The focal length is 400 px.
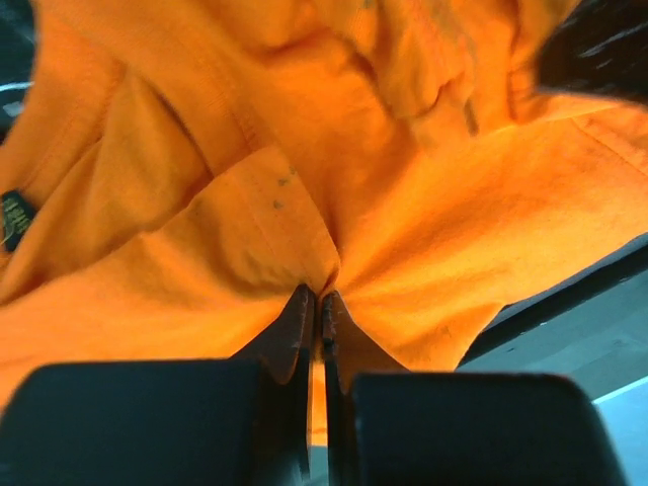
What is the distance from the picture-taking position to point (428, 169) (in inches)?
5.67

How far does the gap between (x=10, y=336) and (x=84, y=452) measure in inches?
6.37

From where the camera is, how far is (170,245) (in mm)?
136

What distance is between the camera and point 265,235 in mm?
140

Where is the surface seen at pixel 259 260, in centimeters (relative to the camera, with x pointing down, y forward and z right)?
(0.5, 14.1, -2.3)

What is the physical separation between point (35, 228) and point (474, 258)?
16.5 centimetres

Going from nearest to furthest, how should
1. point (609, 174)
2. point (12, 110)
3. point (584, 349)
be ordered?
point (12, 110) < point (609, 174) < point (584, 349)

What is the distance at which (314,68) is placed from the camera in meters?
0.129

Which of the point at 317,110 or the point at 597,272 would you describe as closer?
the point at 317,110

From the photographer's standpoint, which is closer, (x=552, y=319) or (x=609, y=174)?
(x=609, y=174)

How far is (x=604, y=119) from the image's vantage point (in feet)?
0.490

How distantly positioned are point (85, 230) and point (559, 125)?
0.180 metres

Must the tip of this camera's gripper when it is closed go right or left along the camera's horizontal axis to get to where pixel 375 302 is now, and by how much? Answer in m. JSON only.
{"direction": "right", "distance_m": 0.022}

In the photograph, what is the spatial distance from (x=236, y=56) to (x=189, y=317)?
0.091 metres

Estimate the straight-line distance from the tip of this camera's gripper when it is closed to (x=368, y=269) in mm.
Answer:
21

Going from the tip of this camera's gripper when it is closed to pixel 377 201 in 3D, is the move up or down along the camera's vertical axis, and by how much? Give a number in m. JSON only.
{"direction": "up", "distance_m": 0.036}

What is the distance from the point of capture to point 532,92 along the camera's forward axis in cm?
13.5

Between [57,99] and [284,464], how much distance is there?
13.4 centimetres

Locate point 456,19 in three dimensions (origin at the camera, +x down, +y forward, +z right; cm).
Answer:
(-7.4, 12.8, 4.3)

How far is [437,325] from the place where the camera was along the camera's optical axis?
176 millimetres

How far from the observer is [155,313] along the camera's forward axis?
142mm

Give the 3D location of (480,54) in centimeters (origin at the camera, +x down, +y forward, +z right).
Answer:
(-6.5, 13.3, 5.3)

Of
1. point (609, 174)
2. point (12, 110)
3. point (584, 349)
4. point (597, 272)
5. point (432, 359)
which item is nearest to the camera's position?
point (12, 110)

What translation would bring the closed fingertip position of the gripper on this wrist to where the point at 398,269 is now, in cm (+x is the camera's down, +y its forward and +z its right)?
(-1.0, 0.3, 3.0)

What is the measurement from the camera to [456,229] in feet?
0.506

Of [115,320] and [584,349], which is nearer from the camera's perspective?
[115,320]

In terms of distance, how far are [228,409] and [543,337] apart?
0.259m
